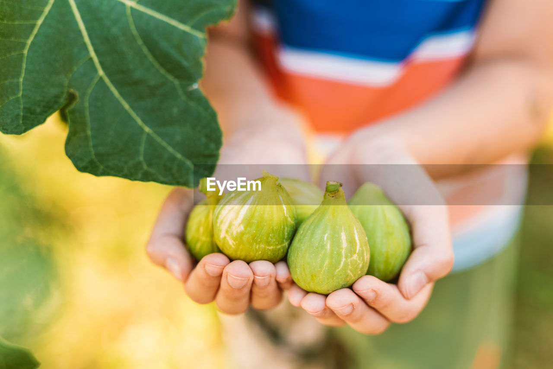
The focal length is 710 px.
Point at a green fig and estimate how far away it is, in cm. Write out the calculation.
Position in the image: (329, 246)
Opposite edges: (318, 292), (341, 183)
Apparent span = √((341 - 318)² + (292 - 183)²) = 111 px
Real span ≈ 5.6 cm
Depth = focal length × real span / apparent span = 710 × 5.6 / 111 = 35.8 cm
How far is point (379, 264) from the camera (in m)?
0.384
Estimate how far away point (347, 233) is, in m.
0.356
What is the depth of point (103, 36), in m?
0.338
